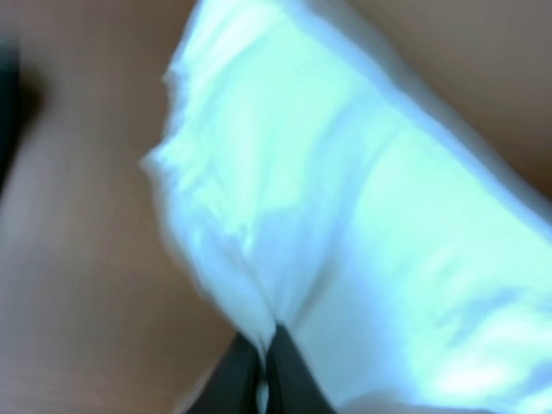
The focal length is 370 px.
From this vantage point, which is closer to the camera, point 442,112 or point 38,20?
point 38,20

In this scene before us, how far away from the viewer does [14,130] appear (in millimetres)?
390

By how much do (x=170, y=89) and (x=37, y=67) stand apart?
146 millimetres

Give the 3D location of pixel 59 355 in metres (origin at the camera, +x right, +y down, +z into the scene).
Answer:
(-0.229, 0.157, 0.384)

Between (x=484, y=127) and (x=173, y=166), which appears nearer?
(x=173, y=166)

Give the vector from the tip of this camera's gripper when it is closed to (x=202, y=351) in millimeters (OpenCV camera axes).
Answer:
(-84, 138, 346)

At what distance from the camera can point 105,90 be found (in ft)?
1.411

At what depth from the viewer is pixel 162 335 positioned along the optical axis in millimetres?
426

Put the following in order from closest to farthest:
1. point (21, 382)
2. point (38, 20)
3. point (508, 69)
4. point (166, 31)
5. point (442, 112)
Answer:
point (21, 382) < point (38, 20) < point (166, 31) < point (508, 69) < point (442, 112)

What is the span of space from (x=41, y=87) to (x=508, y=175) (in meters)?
0.736

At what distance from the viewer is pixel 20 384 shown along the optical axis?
0.368m

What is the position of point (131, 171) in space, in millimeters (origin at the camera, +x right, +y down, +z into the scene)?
(-169, -41, 432)

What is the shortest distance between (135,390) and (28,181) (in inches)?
10.11

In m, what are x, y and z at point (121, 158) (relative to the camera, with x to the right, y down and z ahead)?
(-0.180, -0.057, 0.429)

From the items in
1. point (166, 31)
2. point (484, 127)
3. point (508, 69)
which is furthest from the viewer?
point (484, 127)

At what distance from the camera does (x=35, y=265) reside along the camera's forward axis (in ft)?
1.260

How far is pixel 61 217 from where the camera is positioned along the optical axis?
0.399 metres

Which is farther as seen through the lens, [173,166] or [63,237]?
[173,166]

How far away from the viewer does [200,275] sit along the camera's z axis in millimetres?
450

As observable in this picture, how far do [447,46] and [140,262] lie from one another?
19.21 inches

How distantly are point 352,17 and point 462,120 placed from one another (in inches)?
11.52

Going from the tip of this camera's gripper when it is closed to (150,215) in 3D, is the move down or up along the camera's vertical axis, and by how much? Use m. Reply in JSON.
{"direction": "up", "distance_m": 0.024}

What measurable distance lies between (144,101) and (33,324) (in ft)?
0.902

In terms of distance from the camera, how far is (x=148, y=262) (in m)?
0.429

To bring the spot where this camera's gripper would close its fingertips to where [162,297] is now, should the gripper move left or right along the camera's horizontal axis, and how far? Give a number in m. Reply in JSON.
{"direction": "left", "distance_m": 0.129}

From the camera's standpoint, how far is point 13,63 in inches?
15.48

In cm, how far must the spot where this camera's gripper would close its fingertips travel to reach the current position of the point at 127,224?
37.0
